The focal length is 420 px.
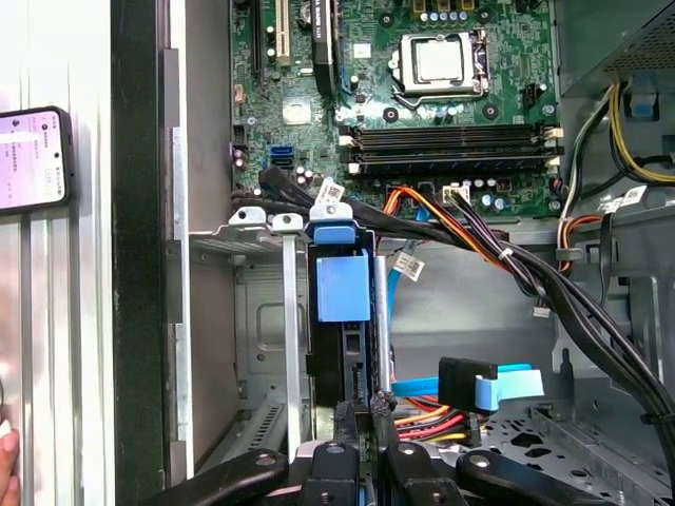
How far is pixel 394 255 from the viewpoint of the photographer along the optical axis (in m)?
0.280

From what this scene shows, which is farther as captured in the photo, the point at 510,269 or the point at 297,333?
the point at 510,269

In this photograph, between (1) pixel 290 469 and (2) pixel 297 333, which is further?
(2) pixel 297 333

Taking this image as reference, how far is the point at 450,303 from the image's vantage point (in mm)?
326

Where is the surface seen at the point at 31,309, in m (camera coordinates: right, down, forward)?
(-0.245, 0.041, 0.333)

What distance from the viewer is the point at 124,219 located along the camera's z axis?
15.4 cm

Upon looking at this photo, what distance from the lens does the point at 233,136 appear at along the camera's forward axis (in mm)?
310

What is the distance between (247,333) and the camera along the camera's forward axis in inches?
12.66

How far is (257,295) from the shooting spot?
0.324 metres

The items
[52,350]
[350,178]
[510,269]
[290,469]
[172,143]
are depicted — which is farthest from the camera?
[52,350]

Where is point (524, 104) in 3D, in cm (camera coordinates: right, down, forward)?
(14.1, -11.6, 31.1)

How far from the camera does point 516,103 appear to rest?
0.313 meters

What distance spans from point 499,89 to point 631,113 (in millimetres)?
107

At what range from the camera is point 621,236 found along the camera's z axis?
24.6cm

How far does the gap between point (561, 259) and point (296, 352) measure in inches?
8.31

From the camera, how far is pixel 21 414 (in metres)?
0.330

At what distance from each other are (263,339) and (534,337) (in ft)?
0.689

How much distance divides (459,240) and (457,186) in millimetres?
51

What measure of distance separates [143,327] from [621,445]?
280mm

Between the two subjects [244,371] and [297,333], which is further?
[244,371]

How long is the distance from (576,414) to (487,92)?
0.812 feet

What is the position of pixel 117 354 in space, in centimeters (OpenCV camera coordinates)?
(-8.0, 3.5, 15.3)

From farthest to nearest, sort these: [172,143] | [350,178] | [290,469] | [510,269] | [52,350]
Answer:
1. [52,350]
2. [350,178]
3. [510,269]
4. [172,143]
5. [290,469]
